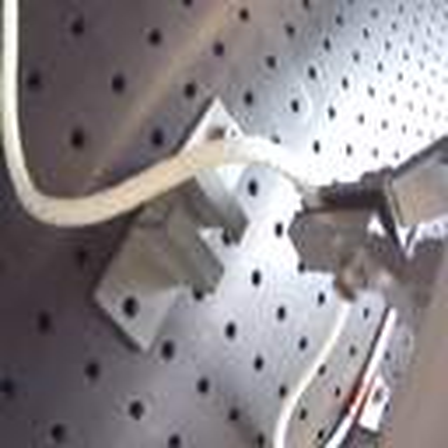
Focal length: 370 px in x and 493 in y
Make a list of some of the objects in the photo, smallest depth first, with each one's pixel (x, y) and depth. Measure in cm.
1. gray metal bracket: [166, 250], 14.0 cm
2. white cable: [351, 411], 24.0 cm

